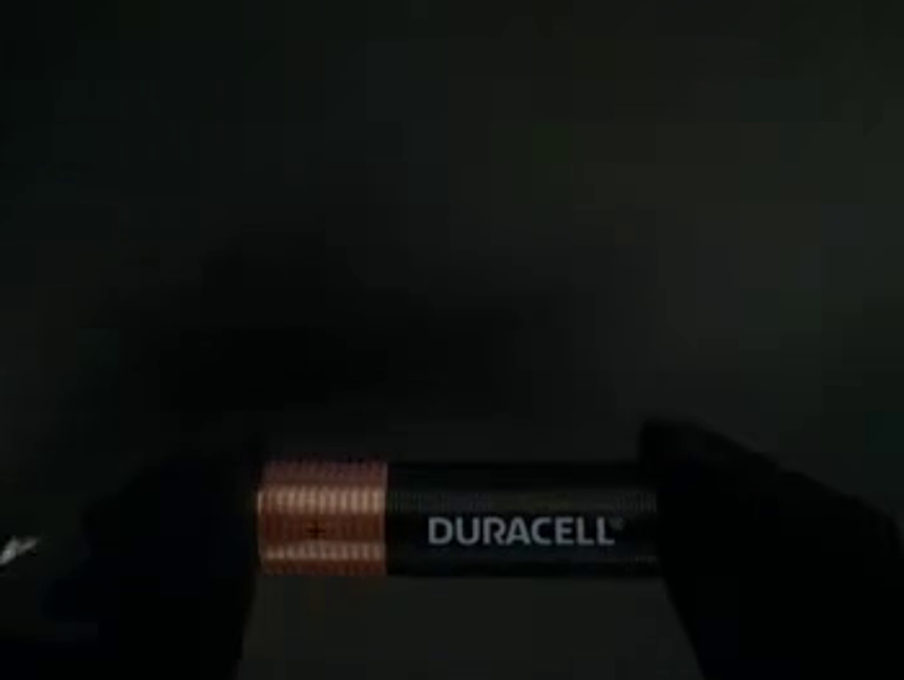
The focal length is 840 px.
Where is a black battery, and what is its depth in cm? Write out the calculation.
Location: (458, 533)
Opposite edges: (458, 461), (458, 575)
Size in the image = 575 - 461 = 114 px
True size ≈ 1.4 cm
Distance from the camera = focal length × true size / size in the image = 840 × 1.4 / 114 = 10.3 cm
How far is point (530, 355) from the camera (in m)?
0.176
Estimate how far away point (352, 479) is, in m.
0.102
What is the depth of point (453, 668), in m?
0.179
